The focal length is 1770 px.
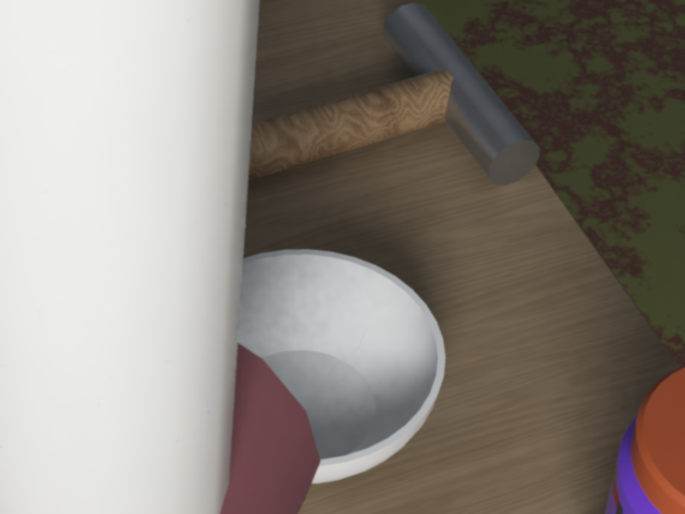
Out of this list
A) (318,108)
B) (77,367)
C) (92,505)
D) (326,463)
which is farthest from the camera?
(318,108)

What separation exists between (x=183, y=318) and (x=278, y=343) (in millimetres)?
339

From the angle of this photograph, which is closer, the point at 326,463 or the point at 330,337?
the point at 326,463

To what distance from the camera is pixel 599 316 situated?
30.29 inches

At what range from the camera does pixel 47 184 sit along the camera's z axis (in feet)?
1.186

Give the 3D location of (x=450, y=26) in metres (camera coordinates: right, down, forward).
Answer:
(0.147, -0.312, 2.397)

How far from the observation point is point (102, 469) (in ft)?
1.421

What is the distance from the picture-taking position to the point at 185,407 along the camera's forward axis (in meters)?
0.433

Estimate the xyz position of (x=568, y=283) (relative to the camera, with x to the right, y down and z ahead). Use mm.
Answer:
(100, 12, 783)

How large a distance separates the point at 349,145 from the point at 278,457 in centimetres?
32.4

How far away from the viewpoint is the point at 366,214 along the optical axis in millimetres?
809

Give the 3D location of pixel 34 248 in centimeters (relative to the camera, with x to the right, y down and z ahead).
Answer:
(-6.5, -0.2, 37.5)

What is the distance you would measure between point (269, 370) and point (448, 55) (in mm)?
356

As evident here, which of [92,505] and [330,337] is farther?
[330,337]

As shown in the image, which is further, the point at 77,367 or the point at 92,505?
the point at 92,505

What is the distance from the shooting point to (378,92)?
83.0 centimetres

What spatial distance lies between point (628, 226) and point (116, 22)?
1.847m

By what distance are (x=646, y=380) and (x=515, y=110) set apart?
5.110 ft

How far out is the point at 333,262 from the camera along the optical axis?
2.420 ft

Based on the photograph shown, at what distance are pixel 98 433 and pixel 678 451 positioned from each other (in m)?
0.223

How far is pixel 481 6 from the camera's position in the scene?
7.968ft

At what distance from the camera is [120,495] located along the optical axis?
444 mm

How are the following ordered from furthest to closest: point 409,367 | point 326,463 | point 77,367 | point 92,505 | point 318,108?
1. point 318,108
2. point 409,367
3. point 326,463
4. point 92,505
5. point 77,367
